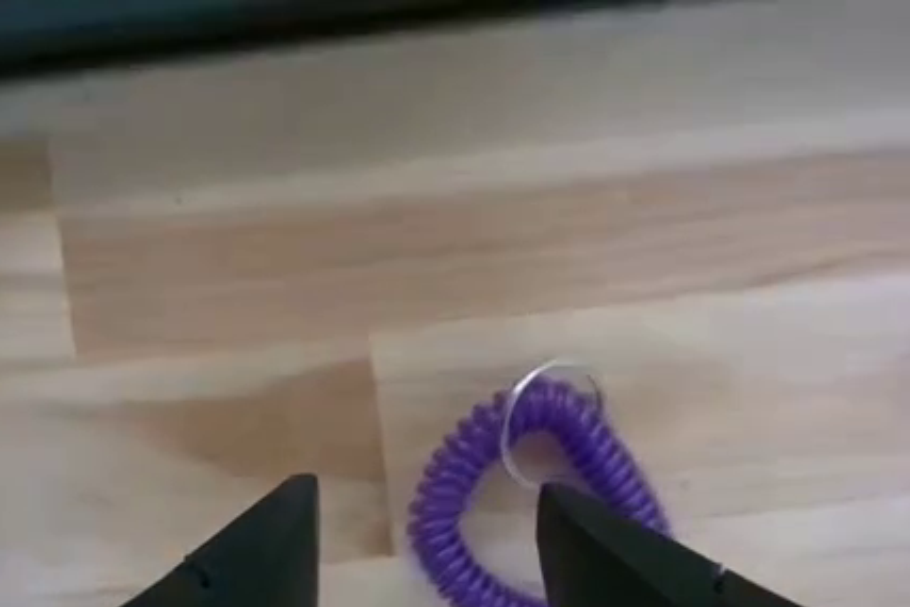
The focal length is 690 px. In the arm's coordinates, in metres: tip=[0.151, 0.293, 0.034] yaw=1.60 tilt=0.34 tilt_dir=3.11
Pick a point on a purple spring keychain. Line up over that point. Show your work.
Purple spring keychain: pixel (542, 405)
Going straight down, the gripper lands at: (422, 484)
Offset right in the image: about 0.023 m
Offset up in the image: about 0.015 m
Image right, in the arm's axes = (cos(yaw), sin(yaw)) = (cos(1.60), sin(1.60)) = (-0.029, 1.000)
Image up, in the arm's axes = (-sin(yaw), cos(yaw)) = (-1.000, -0.029)
Move = offset right * image right + offset up * image up = 0.023 * (-0.029, 1.000) + 0.015 * (-1.000, -0.029) = (-0.016, 0.023) m
Goal = tip + move = (0.151, 0.293) + (-0.016, 0.023) = (0.135, 0.316) m
Length of the move = sqrt((-0.016)^2 + 0.023^2) = 0.028 m
Lined up to begin with (within 0.02 m)? 0.028 >= 0.02, so no
